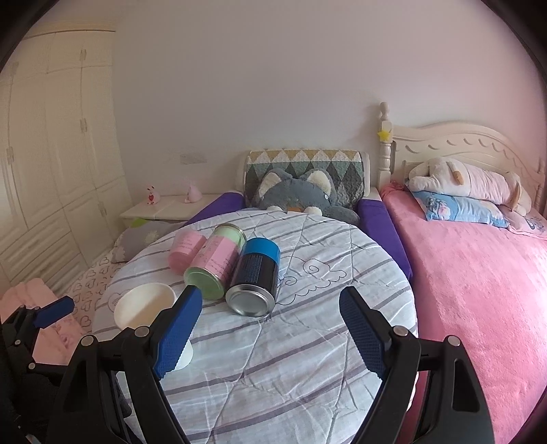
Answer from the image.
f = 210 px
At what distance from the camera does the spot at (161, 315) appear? It's about 8.1 centimetres away.
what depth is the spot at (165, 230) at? About 115.4 centimetres from the camera.
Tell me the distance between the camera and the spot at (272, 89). I'd say 107.3 centimetres.
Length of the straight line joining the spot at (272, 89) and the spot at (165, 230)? ~107.7 centimetres
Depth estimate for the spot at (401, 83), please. 80.7 centimetres from the camera.
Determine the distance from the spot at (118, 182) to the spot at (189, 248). They're about 199.0 centimetres apart.
